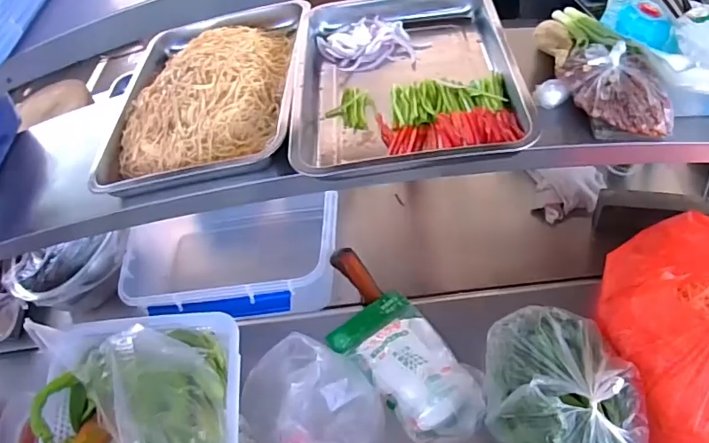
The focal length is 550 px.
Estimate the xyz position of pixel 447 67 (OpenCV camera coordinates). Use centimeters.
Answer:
(12.4, -22.3, 75.8)

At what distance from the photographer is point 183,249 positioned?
1.058m

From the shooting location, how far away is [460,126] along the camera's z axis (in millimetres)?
631

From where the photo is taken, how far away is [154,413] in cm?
63.0

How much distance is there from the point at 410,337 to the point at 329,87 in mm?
377

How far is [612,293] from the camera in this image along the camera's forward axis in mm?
694

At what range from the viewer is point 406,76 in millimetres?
752

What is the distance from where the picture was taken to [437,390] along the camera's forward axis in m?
0.691

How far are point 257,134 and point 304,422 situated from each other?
380 millimetres

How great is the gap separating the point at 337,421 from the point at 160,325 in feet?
1.054

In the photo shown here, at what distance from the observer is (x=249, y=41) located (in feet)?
2.603

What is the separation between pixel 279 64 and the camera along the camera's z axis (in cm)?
79.7

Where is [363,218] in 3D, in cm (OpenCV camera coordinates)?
(1.9, -0.7, 119.0)

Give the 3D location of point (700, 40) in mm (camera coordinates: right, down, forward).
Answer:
(398, -241, 543)

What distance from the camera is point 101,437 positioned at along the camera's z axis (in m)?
0.755

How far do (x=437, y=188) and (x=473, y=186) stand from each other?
0.148 meters
